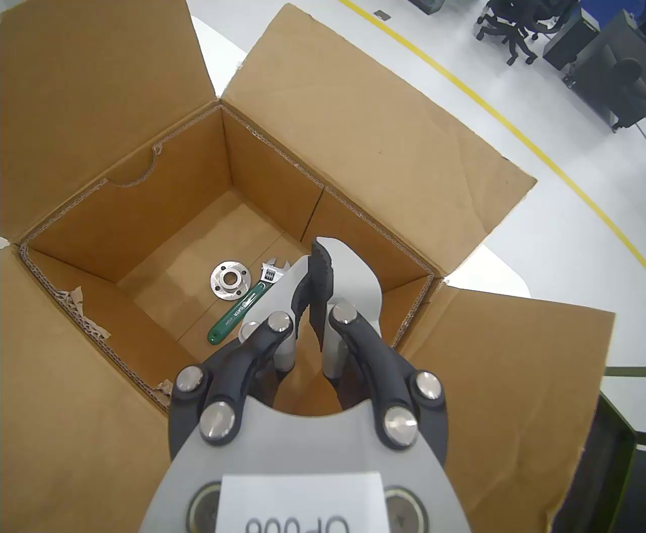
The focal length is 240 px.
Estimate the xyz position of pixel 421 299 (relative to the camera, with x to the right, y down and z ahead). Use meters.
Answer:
(0.105, 0.043, 0.235)

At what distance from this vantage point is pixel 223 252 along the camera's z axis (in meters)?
0.36

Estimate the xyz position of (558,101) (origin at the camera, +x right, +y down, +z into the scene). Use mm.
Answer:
(2533, -1603, 2198)

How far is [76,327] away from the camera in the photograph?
16.8 centimetres

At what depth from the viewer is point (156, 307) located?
0.32m

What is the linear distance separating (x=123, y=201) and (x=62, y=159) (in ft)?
0.24

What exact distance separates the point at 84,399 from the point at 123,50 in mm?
251

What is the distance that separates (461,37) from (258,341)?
10.863 feet

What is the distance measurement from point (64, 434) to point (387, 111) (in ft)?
1.17

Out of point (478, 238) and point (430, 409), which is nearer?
point (430, 409)

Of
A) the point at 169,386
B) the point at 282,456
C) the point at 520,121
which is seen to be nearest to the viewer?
the point at 282,456

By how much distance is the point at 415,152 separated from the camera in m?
0.23

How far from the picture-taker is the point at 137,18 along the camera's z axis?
16.1 centimetres

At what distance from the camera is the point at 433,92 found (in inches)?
68.25

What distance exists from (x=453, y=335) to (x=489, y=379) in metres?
0.04

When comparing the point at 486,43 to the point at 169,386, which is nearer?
the point at 169,386

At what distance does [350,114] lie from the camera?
240 mm

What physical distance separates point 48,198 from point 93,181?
0.04m

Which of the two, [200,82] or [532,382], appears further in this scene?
[200,82]

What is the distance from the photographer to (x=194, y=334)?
0.32 meters

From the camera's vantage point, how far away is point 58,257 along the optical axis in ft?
0.71

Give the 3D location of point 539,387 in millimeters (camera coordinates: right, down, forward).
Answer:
(138, 80, 134)

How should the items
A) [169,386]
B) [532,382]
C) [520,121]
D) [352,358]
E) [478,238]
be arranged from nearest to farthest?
[352,358] → [532,382] → [169,386] → [478,238] → [520,121]
